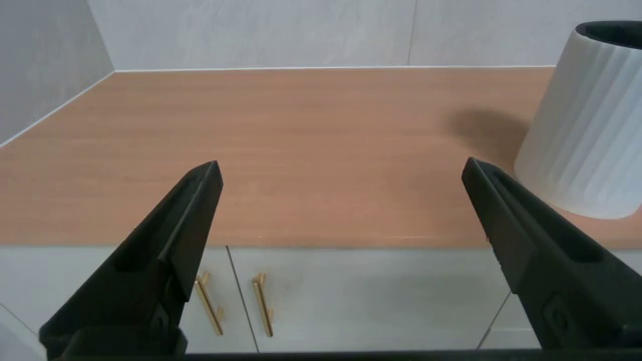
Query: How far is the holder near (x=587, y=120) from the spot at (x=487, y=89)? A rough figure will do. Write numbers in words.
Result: Four hundred fourteen millimetres
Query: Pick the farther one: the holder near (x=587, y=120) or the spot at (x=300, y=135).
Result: The spot at (x=300, y=135)
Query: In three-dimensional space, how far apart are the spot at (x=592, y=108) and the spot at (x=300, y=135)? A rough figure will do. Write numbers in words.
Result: Four hundred three millimetres
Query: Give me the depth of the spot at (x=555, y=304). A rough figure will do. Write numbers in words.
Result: Seventy-nine millimetres
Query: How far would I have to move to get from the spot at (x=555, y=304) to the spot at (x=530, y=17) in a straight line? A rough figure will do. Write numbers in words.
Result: Nine hundred fifty-five millimetres
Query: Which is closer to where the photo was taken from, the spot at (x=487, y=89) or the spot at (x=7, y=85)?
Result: The spot at (x=7, y=85)
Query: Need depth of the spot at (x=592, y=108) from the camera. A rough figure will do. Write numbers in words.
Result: Three hundred fifty-four millimetres
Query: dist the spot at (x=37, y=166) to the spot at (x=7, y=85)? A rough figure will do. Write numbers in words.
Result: Two hundred two millimetres
